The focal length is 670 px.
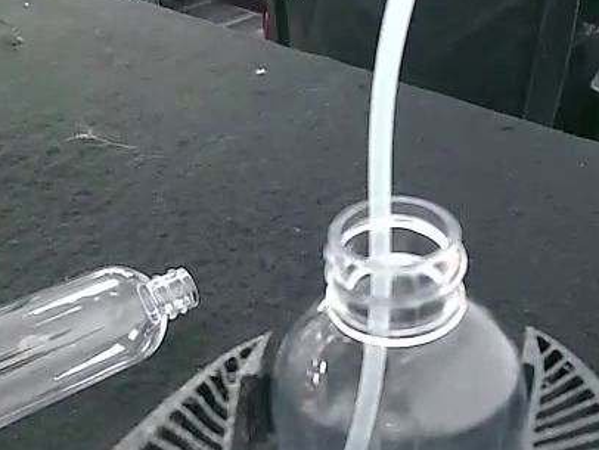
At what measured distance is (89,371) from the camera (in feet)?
0.910

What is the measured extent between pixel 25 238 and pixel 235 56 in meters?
0.248

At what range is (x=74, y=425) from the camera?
0.865 ft

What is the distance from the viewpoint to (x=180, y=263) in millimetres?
337

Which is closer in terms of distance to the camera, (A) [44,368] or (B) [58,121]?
(A) [44,368]

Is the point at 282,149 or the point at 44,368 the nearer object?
the point at 44,368

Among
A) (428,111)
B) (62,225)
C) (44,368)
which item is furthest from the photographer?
(428,111)

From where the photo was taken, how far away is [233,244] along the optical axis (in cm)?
34.8

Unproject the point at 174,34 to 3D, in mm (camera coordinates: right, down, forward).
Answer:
(-103, -158, 572)

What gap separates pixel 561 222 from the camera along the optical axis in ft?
1.204

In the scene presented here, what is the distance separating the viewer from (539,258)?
341mm

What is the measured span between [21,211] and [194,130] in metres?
0.119

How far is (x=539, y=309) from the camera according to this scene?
31.2cm

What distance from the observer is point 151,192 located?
384 millimetres

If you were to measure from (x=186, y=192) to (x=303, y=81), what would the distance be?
0.536 ft

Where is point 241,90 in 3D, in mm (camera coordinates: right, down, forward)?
(-42, -97, 491)

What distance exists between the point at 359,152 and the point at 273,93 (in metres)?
0.097
